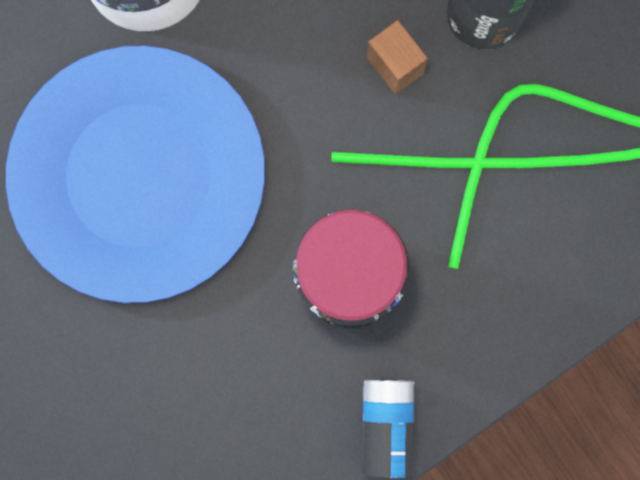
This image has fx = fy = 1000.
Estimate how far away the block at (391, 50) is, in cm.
70.2
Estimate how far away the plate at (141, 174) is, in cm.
68.5
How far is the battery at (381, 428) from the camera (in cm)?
65.3
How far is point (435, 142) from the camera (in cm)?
69.2
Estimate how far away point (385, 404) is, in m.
0.641
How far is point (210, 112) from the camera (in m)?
0.687
